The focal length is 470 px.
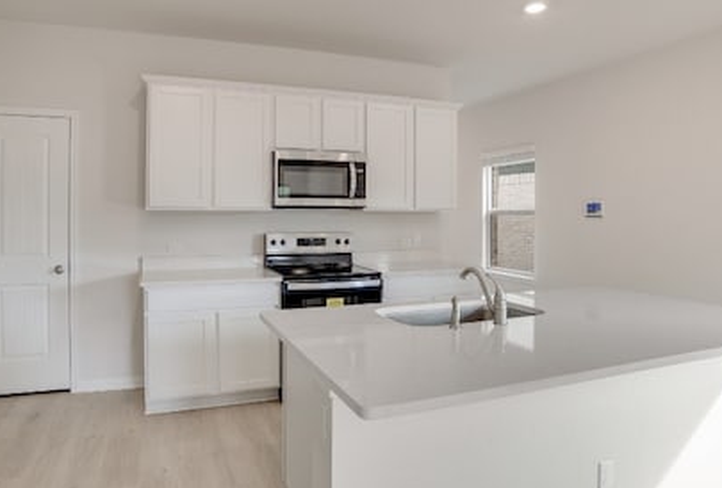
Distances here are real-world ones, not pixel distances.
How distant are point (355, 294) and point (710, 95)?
2.98 meters

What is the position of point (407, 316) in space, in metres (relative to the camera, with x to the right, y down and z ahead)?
(0.19, 0.32, 2.13)

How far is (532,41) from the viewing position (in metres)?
3.80

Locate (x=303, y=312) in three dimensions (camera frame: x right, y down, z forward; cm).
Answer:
(-25, 29, 198)

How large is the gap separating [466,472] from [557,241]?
392 cm

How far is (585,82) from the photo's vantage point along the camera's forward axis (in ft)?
15.2

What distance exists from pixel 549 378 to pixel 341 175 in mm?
2563

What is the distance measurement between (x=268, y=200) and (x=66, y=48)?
5.98ft

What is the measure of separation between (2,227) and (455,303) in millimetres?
3127

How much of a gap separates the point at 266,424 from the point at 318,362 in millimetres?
1864

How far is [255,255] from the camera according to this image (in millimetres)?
3719

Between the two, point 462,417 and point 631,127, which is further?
point 631,127

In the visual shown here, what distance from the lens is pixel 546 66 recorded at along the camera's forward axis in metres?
4.47

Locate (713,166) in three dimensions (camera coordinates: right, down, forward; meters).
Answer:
(2.54, -0.58, 3.64)

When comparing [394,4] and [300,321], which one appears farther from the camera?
[394,4]

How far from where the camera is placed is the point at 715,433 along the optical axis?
2085 mm

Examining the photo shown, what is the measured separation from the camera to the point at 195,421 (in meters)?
2.96

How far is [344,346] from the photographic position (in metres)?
1.49

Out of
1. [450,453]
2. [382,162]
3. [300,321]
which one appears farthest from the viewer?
[382,162]

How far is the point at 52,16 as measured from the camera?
118 inches

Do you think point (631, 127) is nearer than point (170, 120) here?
No

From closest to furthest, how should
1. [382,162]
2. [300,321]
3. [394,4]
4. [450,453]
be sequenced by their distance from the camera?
[450,453], [300,321], [394,4], [382,162]

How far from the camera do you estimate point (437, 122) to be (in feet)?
13.2
